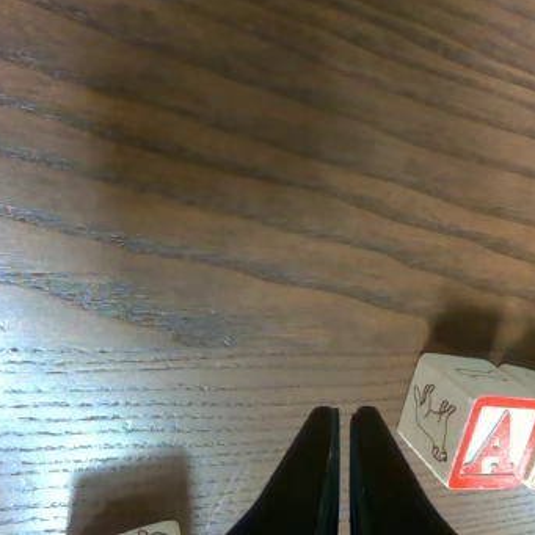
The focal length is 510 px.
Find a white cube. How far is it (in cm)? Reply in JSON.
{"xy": [471, 418], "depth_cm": 14.3}
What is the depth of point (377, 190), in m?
0.148
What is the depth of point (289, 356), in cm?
15.0
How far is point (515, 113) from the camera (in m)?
0.161
